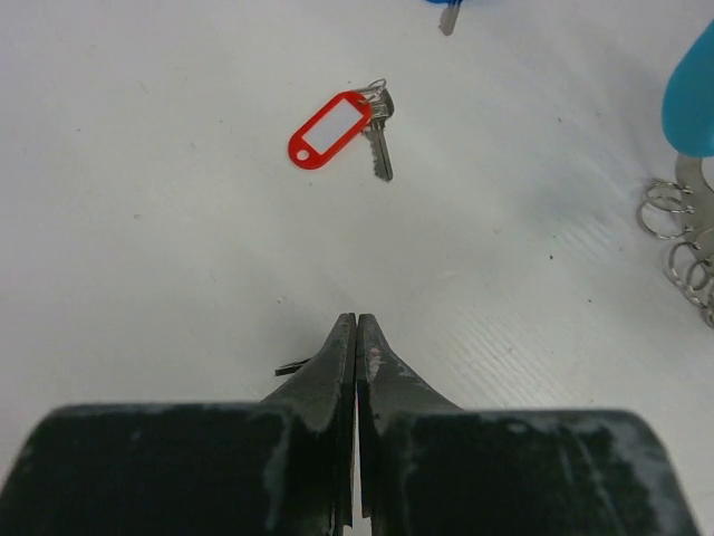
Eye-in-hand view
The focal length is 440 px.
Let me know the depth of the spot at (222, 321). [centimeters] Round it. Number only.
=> 19
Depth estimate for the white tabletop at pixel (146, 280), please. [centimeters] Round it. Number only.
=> 20
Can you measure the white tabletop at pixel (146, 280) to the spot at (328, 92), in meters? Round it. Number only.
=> 0.13
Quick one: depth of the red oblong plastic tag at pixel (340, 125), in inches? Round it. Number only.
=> 8
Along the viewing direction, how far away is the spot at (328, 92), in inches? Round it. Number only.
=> 9
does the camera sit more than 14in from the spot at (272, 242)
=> nope
